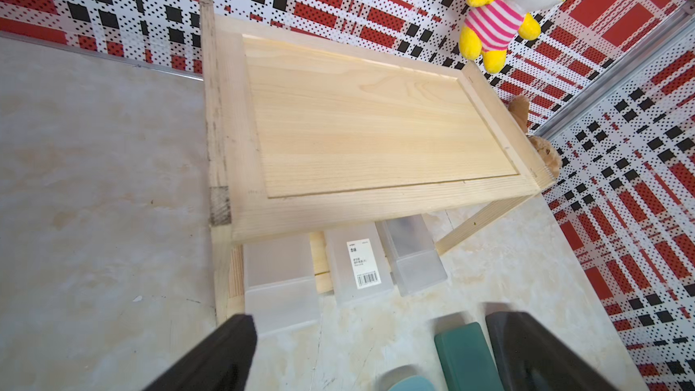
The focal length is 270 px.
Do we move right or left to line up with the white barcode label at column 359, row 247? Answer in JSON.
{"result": "left"}
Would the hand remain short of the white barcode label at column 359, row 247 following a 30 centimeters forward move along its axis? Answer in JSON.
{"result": false}
